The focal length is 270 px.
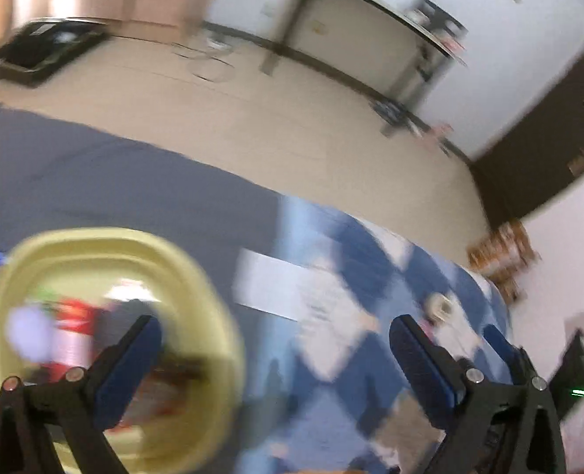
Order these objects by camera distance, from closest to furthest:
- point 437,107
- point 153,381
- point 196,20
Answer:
point 153,381, point 196,20, point 437,107

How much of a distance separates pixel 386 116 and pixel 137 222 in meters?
1.815

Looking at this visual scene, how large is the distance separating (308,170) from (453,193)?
1.229 m

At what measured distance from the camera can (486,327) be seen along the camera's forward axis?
0.445 m

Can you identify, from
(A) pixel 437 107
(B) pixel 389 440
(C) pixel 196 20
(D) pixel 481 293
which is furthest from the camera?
(A) pixel 437 107

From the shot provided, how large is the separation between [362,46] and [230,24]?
0.925m

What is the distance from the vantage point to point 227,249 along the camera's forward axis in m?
0.316

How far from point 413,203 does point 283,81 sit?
40.30 inches

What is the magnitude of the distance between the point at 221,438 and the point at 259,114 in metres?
1.250

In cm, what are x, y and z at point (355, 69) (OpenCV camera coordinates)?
(47.4, -119.6, 163.0)

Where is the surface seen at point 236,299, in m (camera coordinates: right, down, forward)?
(-0.063, 0.071, 0.298)

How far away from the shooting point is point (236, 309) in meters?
0.293

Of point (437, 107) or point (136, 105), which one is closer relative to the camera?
point (136, 105)

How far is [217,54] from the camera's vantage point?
130.1cm

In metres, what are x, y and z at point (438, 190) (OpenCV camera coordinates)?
(0.976, -0.310, 1.592)

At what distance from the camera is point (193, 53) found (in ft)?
4.028

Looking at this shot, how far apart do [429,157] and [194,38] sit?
1828mm

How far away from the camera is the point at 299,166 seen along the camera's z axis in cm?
113.2

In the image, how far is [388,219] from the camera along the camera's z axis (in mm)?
1229

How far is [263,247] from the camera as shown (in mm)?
333

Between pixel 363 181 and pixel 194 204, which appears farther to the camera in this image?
pixel 363 181

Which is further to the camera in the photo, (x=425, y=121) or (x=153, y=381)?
(x=425, y=121)

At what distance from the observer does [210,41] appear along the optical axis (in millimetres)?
1325
